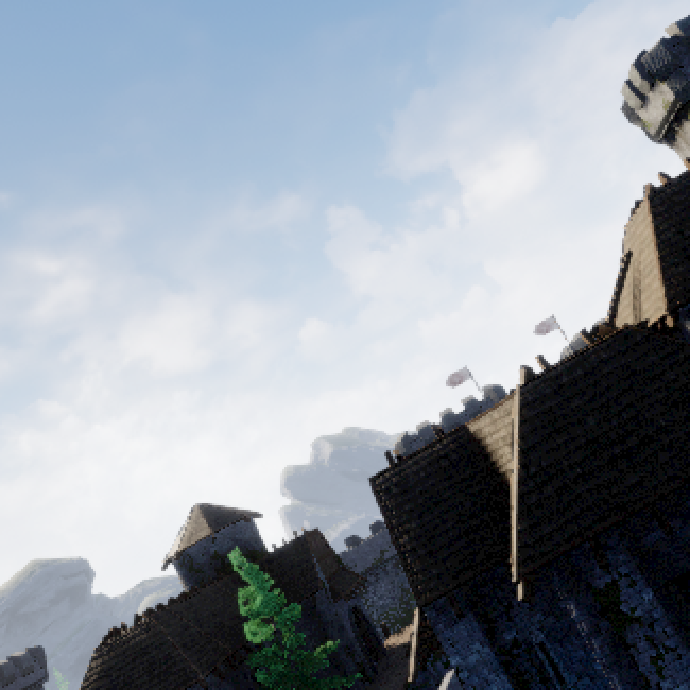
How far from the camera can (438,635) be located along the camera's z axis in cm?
1639

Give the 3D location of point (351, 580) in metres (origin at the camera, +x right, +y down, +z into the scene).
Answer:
(0.62, 14.97, 44.56)

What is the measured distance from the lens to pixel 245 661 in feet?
103

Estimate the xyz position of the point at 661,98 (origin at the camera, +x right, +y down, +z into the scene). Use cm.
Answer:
(1962, -1523, 3973)

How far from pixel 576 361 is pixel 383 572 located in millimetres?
57311

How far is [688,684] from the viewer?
1254cm

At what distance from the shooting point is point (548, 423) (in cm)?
1477

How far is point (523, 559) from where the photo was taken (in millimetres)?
13273

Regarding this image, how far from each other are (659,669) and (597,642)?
1.15 metres

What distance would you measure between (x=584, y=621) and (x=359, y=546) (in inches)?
2257

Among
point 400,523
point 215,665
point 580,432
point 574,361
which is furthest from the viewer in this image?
point 215,665

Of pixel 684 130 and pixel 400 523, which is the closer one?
pixel 400 523

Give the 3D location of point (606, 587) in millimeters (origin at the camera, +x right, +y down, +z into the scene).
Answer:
(5086, 4641, 13048)

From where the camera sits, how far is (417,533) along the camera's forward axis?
17.4 metres

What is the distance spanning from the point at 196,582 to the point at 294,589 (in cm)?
621

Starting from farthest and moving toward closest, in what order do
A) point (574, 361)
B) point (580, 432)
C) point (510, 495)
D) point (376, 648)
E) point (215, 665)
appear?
point (376, 648)
point (215, 665)
point (510, 495)
point (574, 361)
point (580, 432)

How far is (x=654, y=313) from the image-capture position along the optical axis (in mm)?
17242

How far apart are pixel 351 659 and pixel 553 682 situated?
26371mm

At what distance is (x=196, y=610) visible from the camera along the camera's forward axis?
35.0m

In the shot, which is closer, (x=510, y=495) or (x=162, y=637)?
(x=510, y=495)

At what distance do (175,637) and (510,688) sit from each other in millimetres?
19546

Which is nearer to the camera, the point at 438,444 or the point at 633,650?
the point at 633,650

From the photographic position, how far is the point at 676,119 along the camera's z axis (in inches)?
1591
